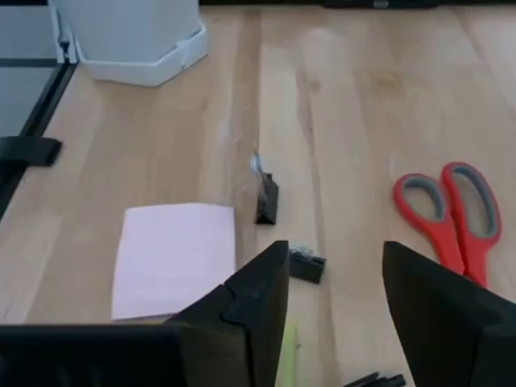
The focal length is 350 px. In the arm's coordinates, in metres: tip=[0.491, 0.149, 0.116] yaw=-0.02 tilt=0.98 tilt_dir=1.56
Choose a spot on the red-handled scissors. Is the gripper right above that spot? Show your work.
Red-handled scissors: at (456, 219)
Where the gripper would land: (321, 343)
Offset right in the picture ≈ 0.099 m
Offset up in the picture ≈ 0.083 m
Picture right, in the arm's axes = (cos(yaw), sin(yaw)) = (cos(-0.02), sin(-0.02)) = (1.000, -0.020)
Picture up, in the arm's axes = (-sin(yaw), cos(yaw)) = (0.020, 1.000)
Move = offset right × picture right + offset up × picture up = 0.099 × (1.000, -0.020) + 0.083 × (0.020, 1.000) = (0.101, 0.081) m
New position = tip + move = (0.491, 0.149) + (0.101, 0.081) = (0.592, 0.230) m
Length of the move = √(0.101² + 0.081²) = 0.129 m
Lined up (within 0.02 m)? 0.129 ≥ 0.02, so no
